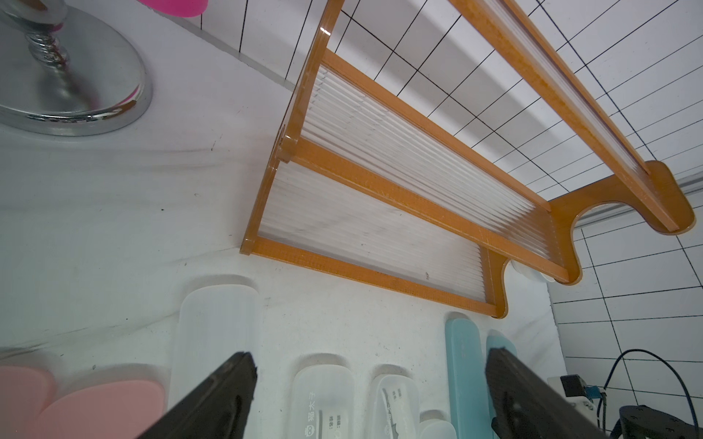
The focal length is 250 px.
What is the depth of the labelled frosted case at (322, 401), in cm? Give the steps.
True span ≈ 7.8 cm
Edge pixels: (291, 401), (353, 402)
Span in the image = sqrt((353 - 291)^2 + (402 - 401)^2) = 62 px
Depth = focal length * true span / span in the image = 250 * 7.8 / 62 = 31.5 cm
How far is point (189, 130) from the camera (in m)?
0.31
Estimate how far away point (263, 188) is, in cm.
30.2
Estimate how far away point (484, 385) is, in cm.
43.0
